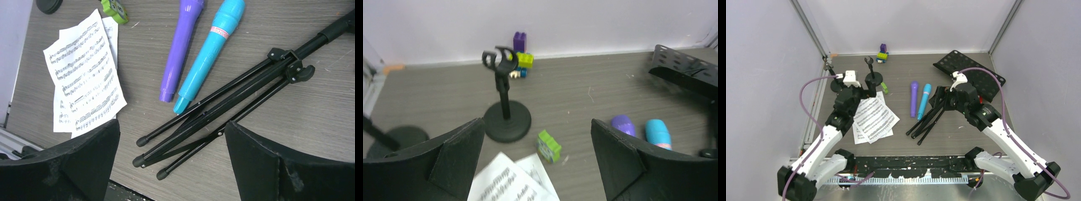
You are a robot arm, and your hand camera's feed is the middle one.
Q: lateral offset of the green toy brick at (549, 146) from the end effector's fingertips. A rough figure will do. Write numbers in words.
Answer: right by two centimetres
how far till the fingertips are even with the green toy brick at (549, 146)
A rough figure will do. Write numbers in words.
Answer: seven centimetres
